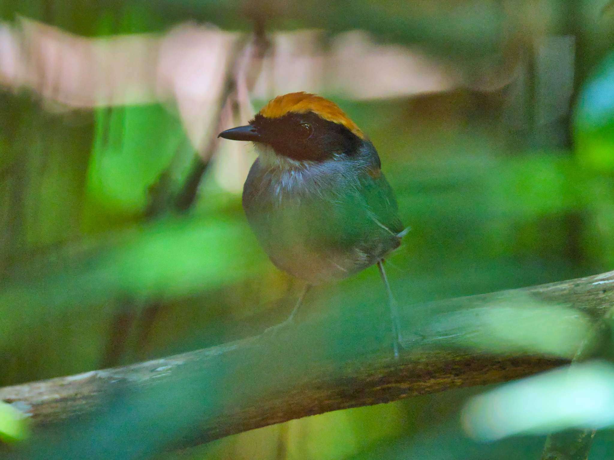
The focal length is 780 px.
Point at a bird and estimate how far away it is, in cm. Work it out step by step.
Location: (317, 194)
Edges: (273, 98), (394, 356)
Apparent size = sqrt((394 - 273)^2 + (356 - 98)^2) = 285 px
Actual size: about 9.0 cm
Distance = focal length * actual size / apparent size = 780 * 9.0 / 285 = 24.6 cm
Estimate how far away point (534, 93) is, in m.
0.30
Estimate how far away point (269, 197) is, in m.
0.25
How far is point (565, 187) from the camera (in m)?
0.22
